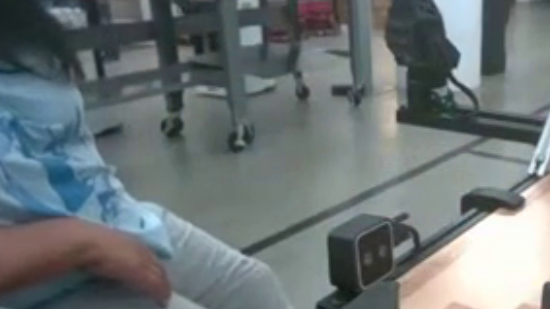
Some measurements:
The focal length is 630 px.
From where the picture was taken, the spot at pixel (x=360, y=20) is about 404.0 centimetres away.
Seen from the camera, the spot at pixel (x=364, y=243) lies at a depth of 45.2 centimetres.
Measured in 3D, the distance from the spot at pixel (x=364, y=243) to the spot at pixel (x=469, y=278) is 9.5 centimetres.
The difference in camera distance, the spot at pixel (x=216, y=55) minus the spot at pixel (x=469, y=115), is 296.1 centimetres.
The spot at pixel (x=543, y=131) lies at roughly 70.5 centimetres from the camera.
The spot at pixel (x=533, y=230) appears at a camera distance of 54.7 centimetres.
The image puts the spot at pixel (x=469, y=278) at a depth of 47.4 centimetres.
The spot at pixel (x=216, y=55) and the spot at pixel (x=469, y=115) sit about 306.0 centimetres from each other.
